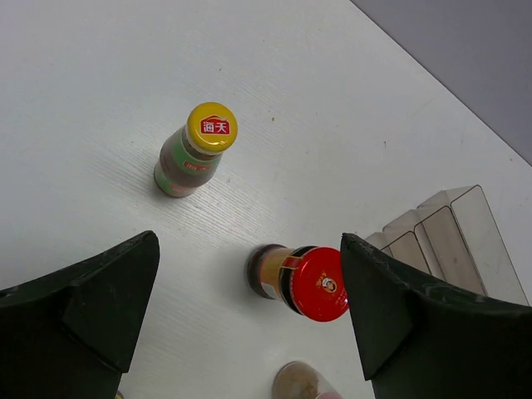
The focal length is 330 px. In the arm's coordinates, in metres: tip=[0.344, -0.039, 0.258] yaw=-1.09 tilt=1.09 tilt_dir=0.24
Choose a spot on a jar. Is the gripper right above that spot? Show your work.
Jar: at (302, 278)
Going straight down, the gripper lands at: (169, 246)
Gap right in the picture ≈ 0.093 m
Gap up in the picture ≈ -0.028 m
Picture right, in the arm's axes = (cos(yaw), sin(yaw)) = (cos(-1.09), sin(-1.09)) = (0.462, -0.887)
Picture up, in the arm's axes = (-sin(yaw), cos(yaw)) = (0.887, 0.462)
Move = gap right × picture right + gap up × picture up = 0.093 × (0.462, -0.887) + (-0.028) × (0.887, 0.462) = (0.018, -0.095) m
Target = tip + move = (0.344, -0.039) + (0.018, -0.095) = (0.362, -0.134) m
Distance to move = √(0.018² + (-0.095)²) = 0.097 m
Lined up (within 0.02 m)? 0.097 ≥ 0.02, so no
